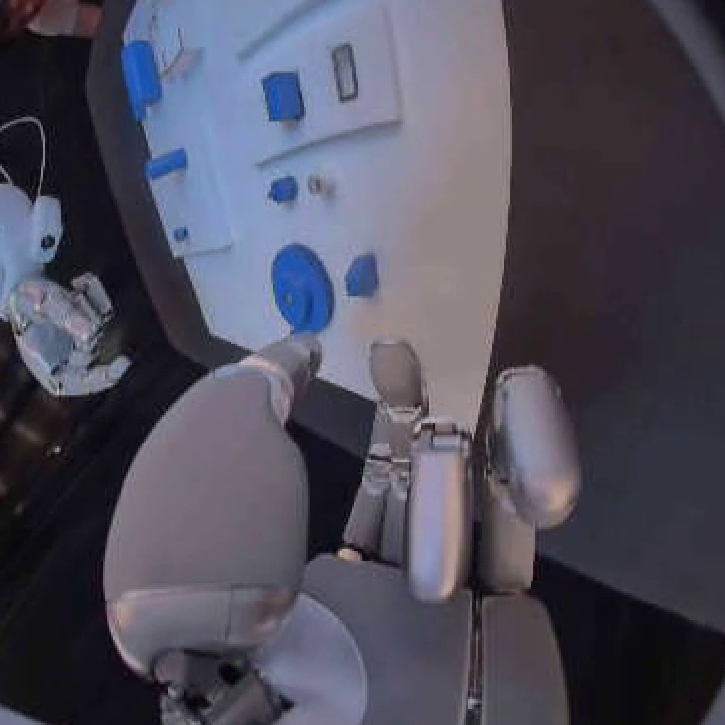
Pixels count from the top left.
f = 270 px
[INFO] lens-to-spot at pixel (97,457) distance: 709 mm
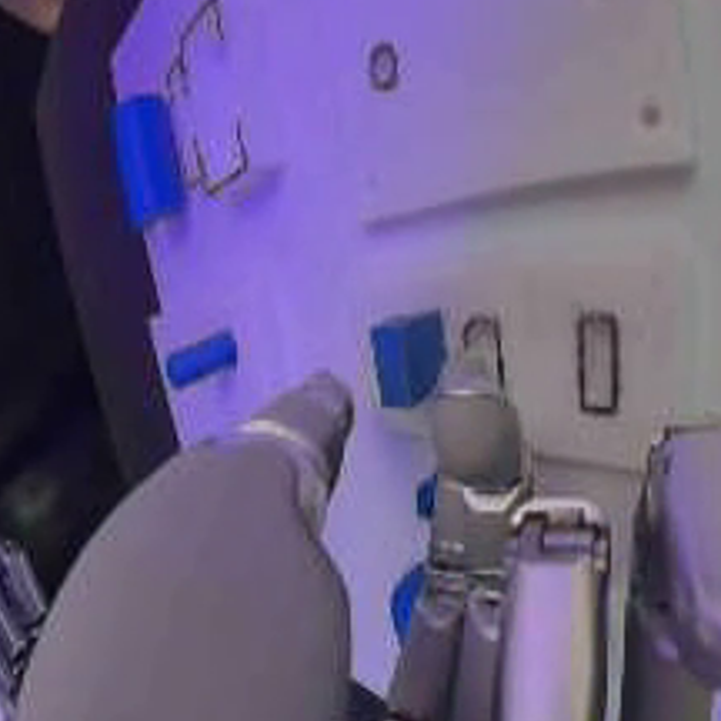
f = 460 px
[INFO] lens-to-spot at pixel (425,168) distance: 143 mm
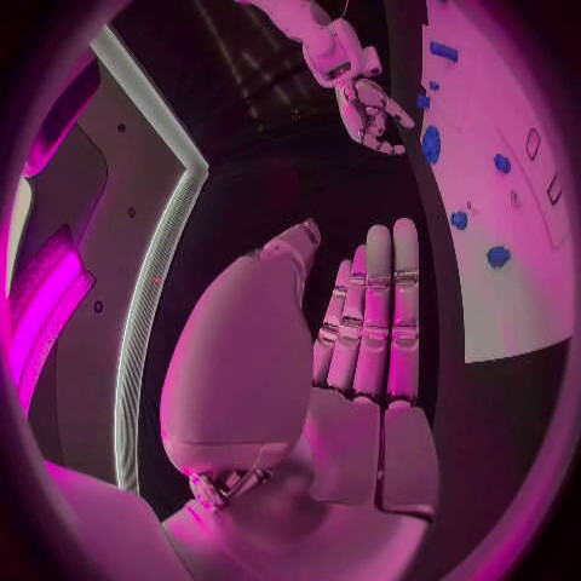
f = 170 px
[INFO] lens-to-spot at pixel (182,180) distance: 1079 mm
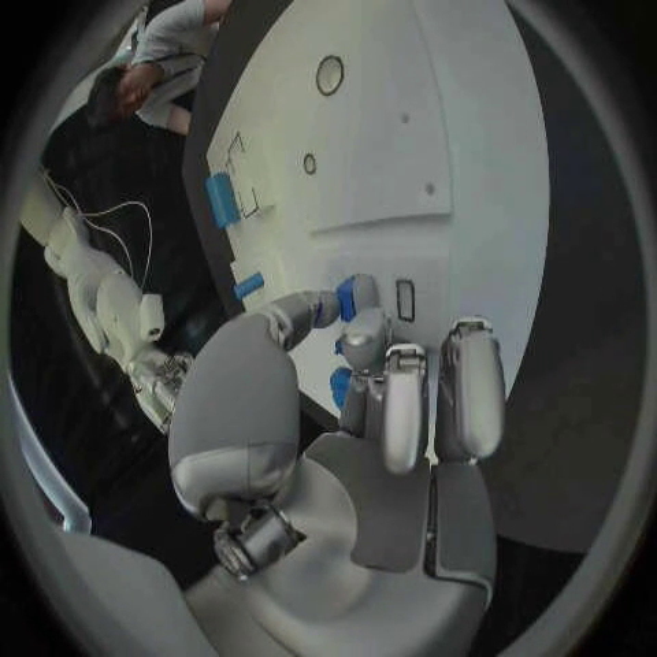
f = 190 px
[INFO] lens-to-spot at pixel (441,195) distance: 74 mm
